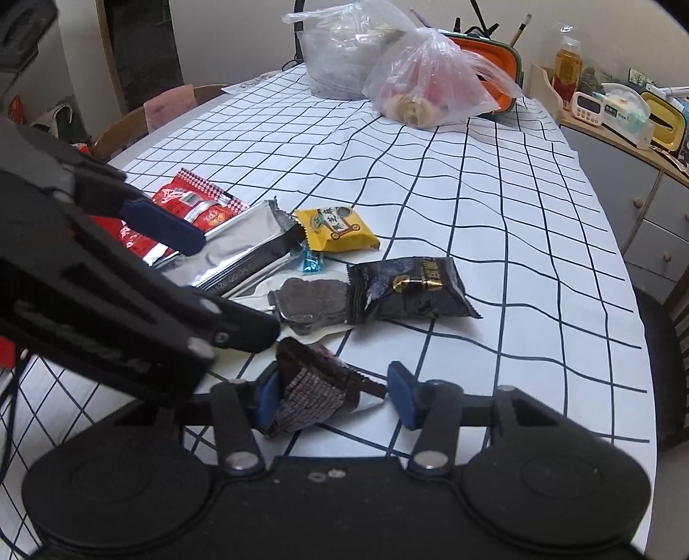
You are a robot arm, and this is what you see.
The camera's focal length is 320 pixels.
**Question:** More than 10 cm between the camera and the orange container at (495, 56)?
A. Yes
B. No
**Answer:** A

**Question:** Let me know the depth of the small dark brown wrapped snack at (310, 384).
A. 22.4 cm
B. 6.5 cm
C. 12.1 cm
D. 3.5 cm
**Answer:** C

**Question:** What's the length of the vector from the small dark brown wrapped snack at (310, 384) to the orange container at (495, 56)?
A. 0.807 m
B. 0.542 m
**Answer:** B

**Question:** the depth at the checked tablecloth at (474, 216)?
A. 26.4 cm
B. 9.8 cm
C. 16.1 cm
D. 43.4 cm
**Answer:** A

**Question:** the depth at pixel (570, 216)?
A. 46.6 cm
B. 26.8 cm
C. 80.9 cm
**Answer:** B

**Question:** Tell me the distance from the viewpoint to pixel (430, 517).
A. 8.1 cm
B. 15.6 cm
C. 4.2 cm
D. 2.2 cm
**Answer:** C

